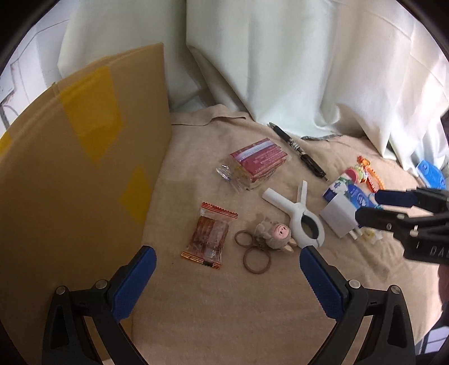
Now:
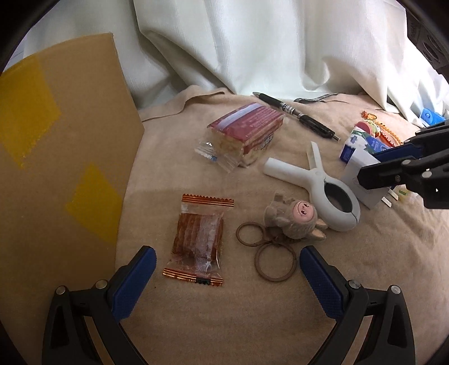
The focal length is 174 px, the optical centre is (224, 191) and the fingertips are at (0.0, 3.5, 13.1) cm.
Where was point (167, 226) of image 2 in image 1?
[186, 221]
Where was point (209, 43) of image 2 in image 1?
[243, 74]
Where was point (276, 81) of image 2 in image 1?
[291, 115]
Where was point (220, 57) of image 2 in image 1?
[249, 88]
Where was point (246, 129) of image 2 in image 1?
[257, 165]
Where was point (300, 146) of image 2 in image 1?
[294, 180]
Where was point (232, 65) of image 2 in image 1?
[258, 96]
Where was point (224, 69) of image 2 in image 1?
[250, 98]
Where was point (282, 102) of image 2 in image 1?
[291, 138]
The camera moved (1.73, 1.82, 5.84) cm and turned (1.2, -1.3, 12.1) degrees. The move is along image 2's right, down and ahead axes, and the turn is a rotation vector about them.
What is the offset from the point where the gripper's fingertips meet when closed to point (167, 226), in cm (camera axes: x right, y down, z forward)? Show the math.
Same point in image 1: (186, 221)
Lens distortion: too large to triangulate
Estimated depth ≈ 13.4 cm
Right of the camera ≈ -4.7 cm
Down from the camera ≈ 2.8 cm
From the fingertips = (right, down, depth) - fingertips = (-4.7, 2.8, 13.4) - (0.0, 3.5, 13.1) = (-4.7, -0.7, 0.3) cm
If I closed now, would that point be between the fingertips? maybe
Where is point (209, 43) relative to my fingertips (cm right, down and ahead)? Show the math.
Same point in image 1: (243, 74)
Lens distortion: too large to triangulate
Estimated depth ≈ 17.2 cm
Right of the camera ≈ -2.1 cm
Down from the camera ≈ -20.2 cm
From the fingertips = (right, down, depth) - fingertips = (-2.1, -20.2, 17.2) - (0.0, 3.5, 13.1) = (-2.1, -23.7, 4.1) cm
If I closed now, would that point be between the fingertips? no
